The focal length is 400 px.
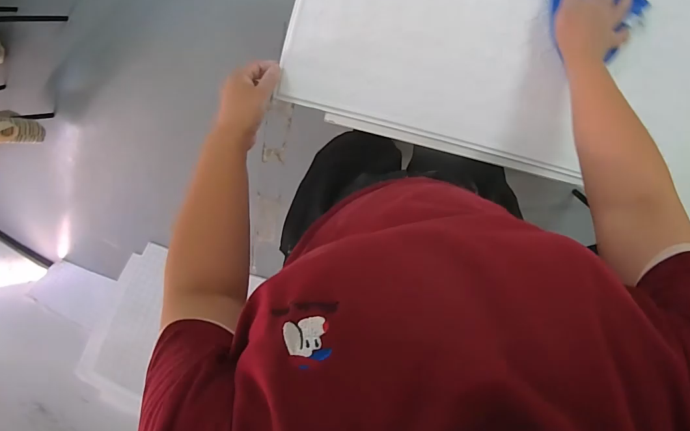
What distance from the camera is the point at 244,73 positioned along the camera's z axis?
44.0 cm

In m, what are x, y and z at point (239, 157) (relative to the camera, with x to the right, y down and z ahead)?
(-0.114, -0.059, 0.415)

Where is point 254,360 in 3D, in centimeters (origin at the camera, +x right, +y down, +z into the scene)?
(-5.0, 7.6, 20.0)

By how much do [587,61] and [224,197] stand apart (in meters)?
0.406

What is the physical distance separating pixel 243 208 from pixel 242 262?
0.186 ft

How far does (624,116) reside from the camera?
1.035 ft

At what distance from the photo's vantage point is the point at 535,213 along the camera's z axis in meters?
0.899

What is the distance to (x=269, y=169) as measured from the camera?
129.6 cm

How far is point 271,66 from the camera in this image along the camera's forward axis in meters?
0.456

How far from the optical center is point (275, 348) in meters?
0.202

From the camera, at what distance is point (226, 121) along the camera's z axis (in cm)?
40.2

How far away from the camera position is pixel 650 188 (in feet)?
0.899

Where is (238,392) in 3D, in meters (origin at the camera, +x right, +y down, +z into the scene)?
(-0.059, 0.092, 0.189)

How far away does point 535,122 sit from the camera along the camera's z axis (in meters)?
0.451
